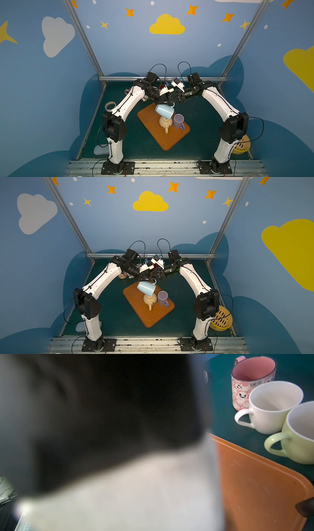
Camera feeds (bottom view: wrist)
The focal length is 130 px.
The hand-frame displacement from the fingertips to the pink mug at (252, 380) is 9.3 inches right, 1.7 inches up and 9.5 inches forward.
In the left-right direction, the white mug at (273, 406) is displaced from the claw by 11.6 inches right.
To be level with the white mug at (273, 406), the gripper must still advance 8.8 inches.
